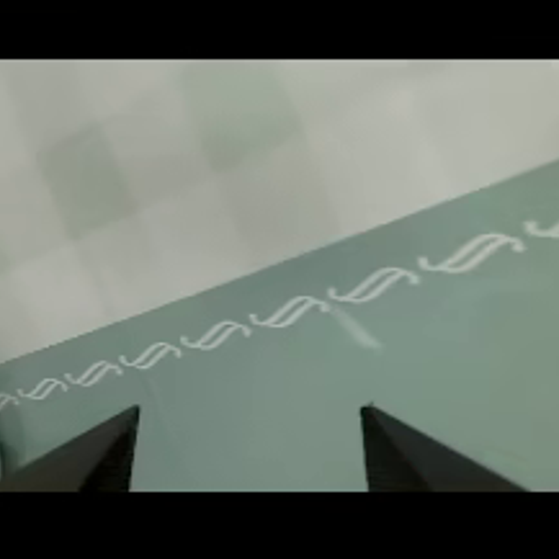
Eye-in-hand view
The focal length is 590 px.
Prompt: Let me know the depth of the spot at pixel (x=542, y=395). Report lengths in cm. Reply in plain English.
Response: Measured from the camera, the spot at pixel (x=542, y=395) is 20.7cm away.

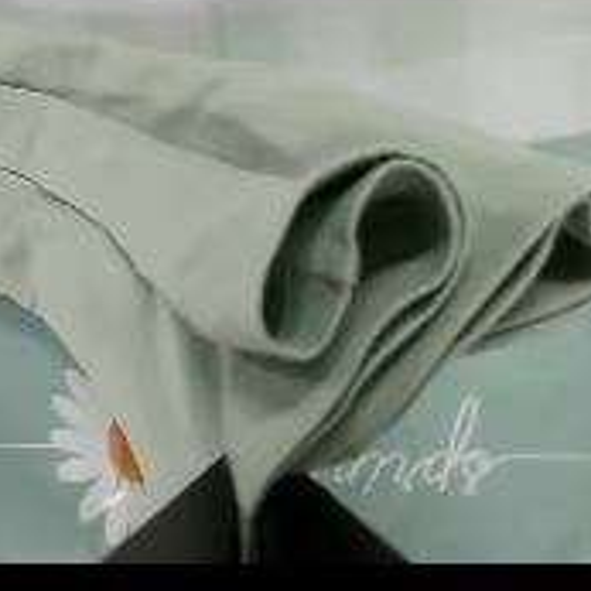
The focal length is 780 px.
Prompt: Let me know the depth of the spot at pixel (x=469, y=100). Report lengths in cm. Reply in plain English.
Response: Measured from the camera, the spot at pixel (x=469, y=100) is 34.3cm away.

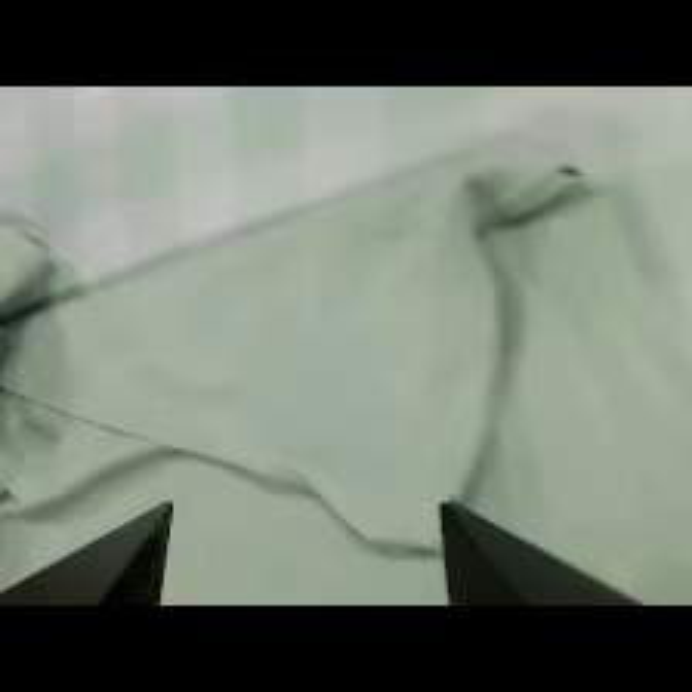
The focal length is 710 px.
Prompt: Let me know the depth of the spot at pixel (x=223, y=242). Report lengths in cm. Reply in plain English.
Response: Measured from the camera, the spot at pixel (x=223, y=242) is 34.5cm away.

